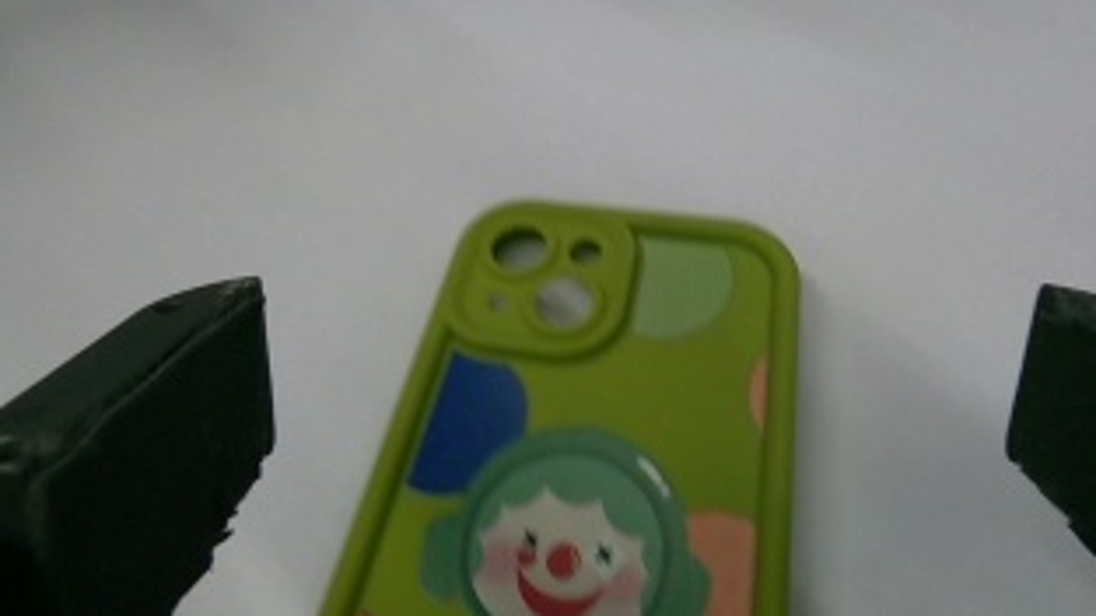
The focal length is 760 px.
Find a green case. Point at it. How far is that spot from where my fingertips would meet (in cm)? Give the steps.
Where the fingertips would meet: at (623, 289), depth ≈ 11.2 cm
Green case: at (593, 456), depth ≈ 13.8 cm
Forward = object depth - fingertip depth = 13.8 - 11.2 = 2.6 cm
Right of the fingertips ≈ -0.3 cm
Down from the fingertips ≈ 3.2 cm
Total distance = √(forward² + right² + down²) = √(2.6² + (-0.3)² + 3.2²) = 4.1 cm
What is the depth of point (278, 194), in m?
0.205
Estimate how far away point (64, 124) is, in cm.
23.6
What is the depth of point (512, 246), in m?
0.173
